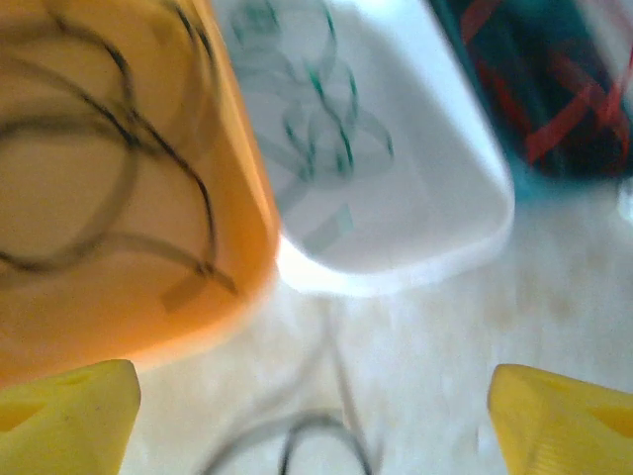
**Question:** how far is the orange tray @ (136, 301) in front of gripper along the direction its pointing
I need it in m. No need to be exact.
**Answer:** 0.11 metres

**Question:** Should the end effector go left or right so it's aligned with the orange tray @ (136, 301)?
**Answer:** left

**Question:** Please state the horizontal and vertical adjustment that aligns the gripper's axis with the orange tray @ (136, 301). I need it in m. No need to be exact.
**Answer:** 0.10 metres left, 0.05 metres down

